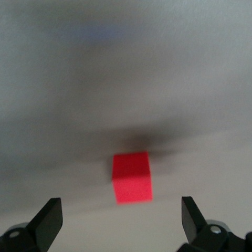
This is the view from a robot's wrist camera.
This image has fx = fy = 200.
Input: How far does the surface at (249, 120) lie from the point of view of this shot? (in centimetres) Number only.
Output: 17.7
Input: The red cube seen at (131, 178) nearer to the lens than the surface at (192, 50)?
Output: No
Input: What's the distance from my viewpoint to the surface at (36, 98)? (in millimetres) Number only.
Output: 168
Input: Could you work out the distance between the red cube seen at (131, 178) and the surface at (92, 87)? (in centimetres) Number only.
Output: 8.1
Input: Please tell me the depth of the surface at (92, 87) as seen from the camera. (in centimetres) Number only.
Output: 16.2
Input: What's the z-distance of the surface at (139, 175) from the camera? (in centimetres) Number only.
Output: 17.1
